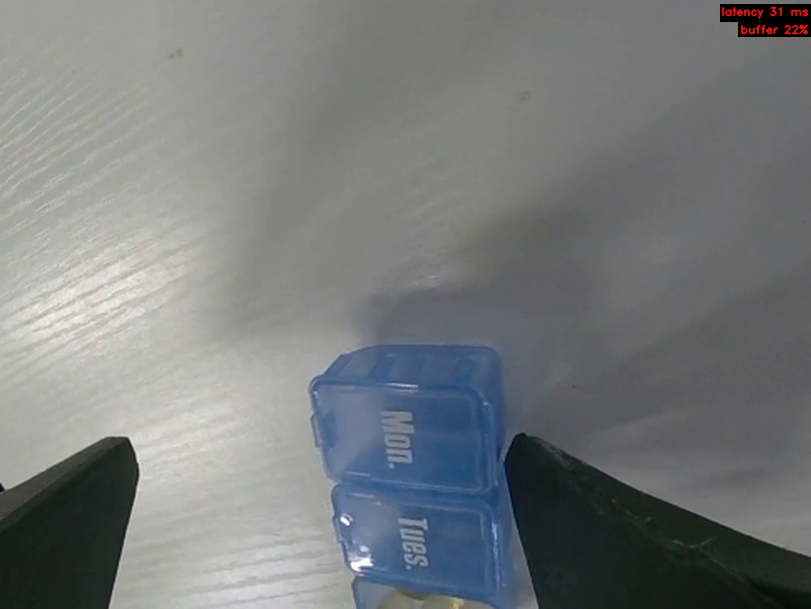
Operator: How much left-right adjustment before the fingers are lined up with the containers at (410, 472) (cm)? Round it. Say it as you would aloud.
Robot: two centimetres to the right
